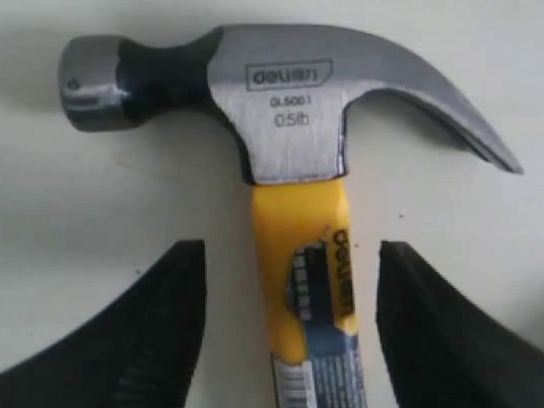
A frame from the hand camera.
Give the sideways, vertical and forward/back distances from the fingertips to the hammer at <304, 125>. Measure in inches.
0.1 inches to the right, then 1.4 inches up, then 0.2 inches forward
